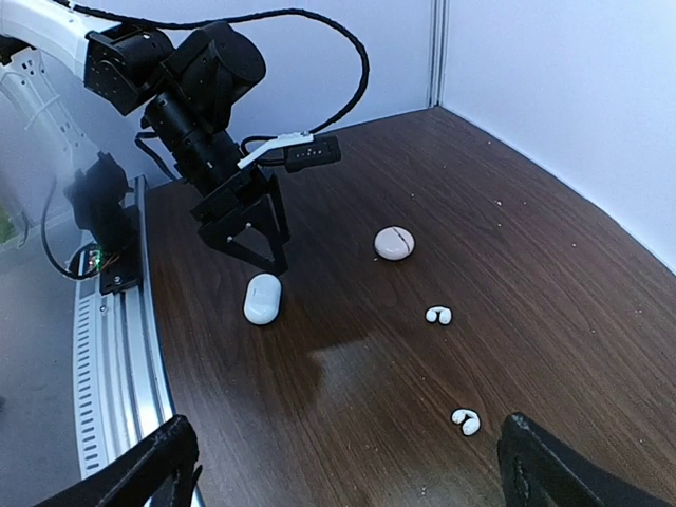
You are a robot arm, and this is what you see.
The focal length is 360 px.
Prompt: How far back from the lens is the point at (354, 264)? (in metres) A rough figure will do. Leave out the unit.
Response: 0.46

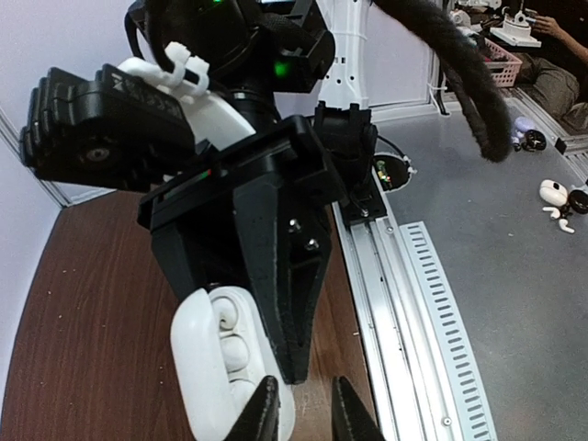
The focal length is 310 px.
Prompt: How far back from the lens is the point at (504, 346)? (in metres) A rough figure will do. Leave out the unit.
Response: 0.31

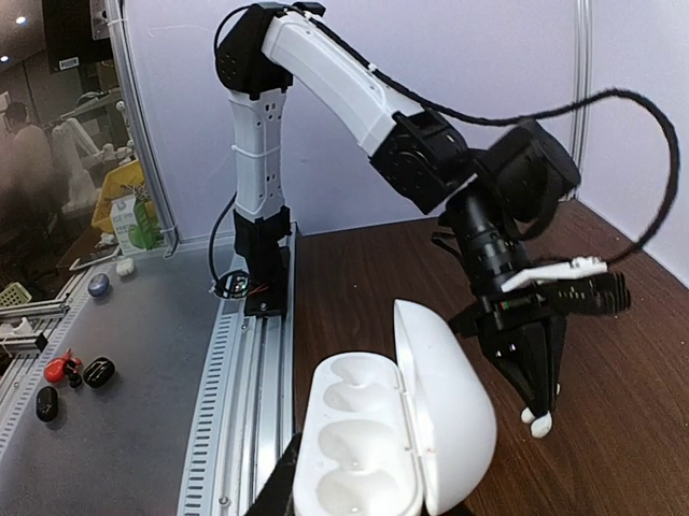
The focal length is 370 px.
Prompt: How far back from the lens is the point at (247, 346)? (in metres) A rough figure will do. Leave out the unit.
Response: 0.50

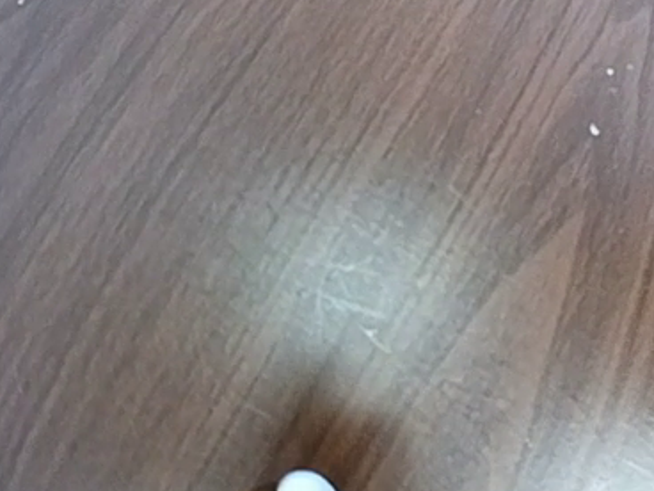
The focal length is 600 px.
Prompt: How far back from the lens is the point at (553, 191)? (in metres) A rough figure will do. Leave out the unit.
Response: 0.16

